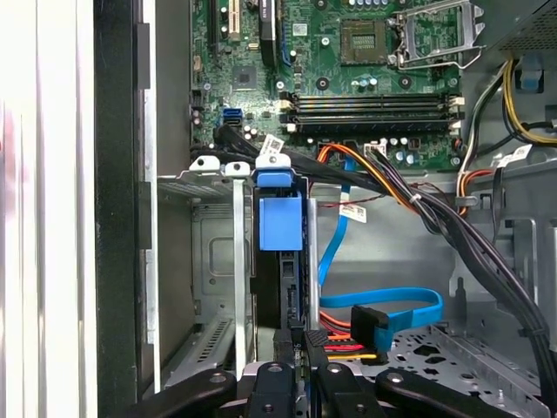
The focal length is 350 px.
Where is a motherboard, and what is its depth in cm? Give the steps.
Location: (306, 73)
Edges: (192, 85), (459, 85)
Size in pixels = 459 - 192 = 267 px
Actual size ~ 24.5 cm
Distance = focal length * actual size / size in pixels = 350 * 24.5 / 267 = 32.1 cm
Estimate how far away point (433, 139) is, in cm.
31.3
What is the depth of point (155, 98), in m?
0.165
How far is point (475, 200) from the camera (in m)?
0.277
